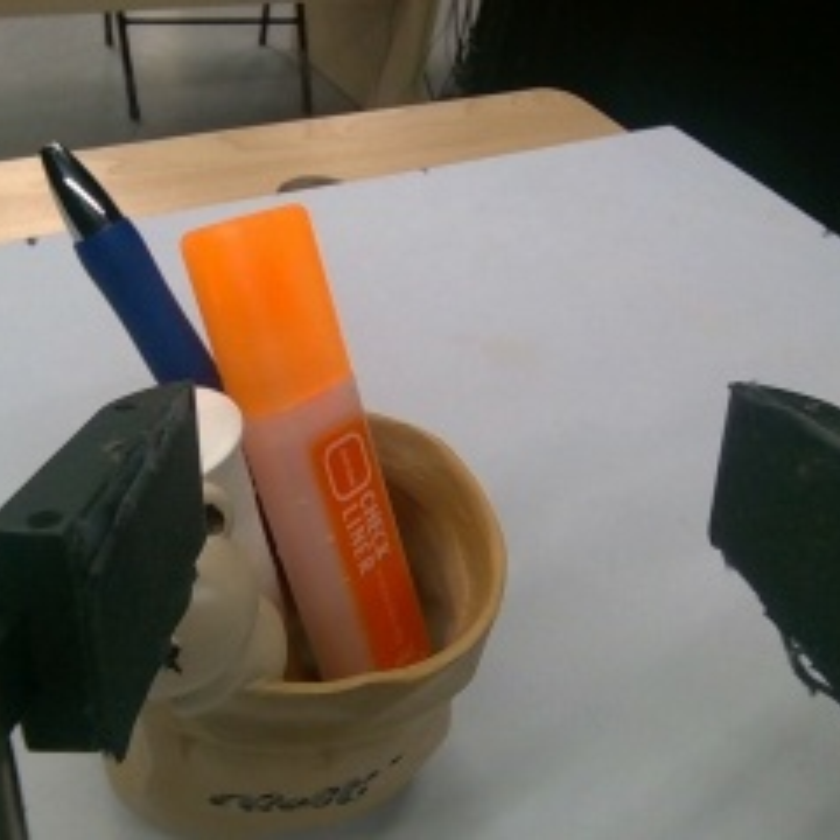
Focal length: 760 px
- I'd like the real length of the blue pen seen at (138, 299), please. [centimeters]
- Probably 4.7 centimeters.
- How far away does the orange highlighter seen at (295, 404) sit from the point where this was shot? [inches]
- Close to 5.6 inches.
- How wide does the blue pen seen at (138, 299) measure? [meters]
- Probably around 0.011 meters.
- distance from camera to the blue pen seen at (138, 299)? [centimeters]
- The depth is 13.7 centimeters.
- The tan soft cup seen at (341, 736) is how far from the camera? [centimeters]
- Depth: 13.6 centimeters.
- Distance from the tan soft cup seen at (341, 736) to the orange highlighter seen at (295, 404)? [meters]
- Best guess: 0.061 meters.
